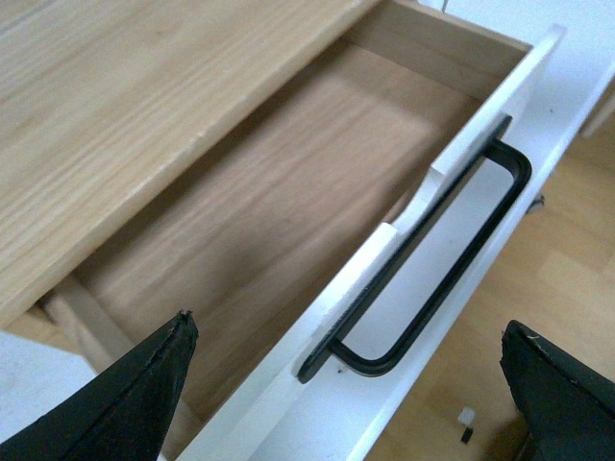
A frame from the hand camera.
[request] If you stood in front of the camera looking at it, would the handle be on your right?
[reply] no
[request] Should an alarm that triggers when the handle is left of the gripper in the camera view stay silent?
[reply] yes
